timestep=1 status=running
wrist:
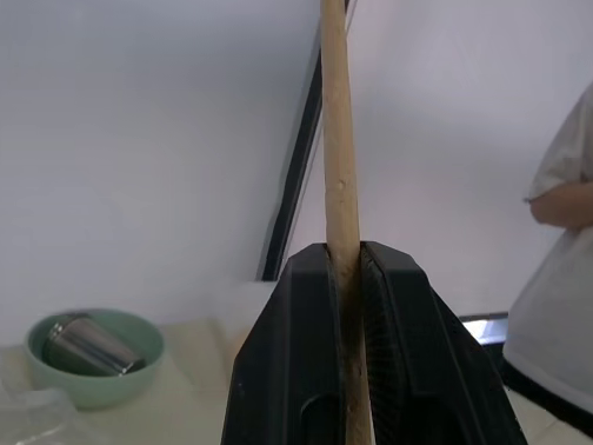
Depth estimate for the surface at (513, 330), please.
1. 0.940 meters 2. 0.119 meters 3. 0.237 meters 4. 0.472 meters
1
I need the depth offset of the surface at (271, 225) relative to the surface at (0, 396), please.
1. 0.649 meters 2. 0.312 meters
1
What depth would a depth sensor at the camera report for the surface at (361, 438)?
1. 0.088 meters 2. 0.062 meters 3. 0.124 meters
1
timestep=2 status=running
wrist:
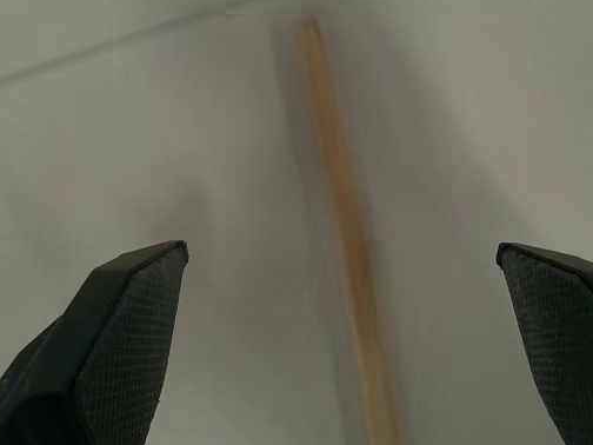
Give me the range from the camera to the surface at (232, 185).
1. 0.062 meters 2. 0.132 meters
2
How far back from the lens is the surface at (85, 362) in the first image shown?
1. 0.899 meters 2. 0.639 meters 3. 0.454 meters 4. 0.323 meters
3
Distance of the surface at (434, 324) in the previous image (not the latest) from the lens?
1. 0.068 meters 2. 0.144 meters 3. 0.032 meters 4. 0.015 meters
1
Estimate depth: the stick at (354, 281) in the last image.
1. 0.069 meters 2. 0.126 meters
2
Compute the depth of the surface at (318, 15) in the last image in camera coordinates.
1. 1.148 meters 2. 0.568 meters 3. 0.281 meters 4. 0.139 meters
4
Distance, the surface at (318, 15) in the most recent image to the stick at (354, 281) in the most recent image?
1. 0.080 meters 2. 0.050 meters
1
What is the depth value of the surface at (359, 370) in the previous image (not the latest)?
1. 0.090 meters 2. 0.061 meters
1
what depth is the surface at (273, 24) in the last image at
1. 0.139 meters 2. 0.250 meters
1
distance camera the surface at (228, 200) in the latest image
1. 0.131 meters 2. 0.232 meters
1
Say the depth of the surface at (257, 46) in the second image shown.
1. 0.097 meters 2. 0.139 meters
2
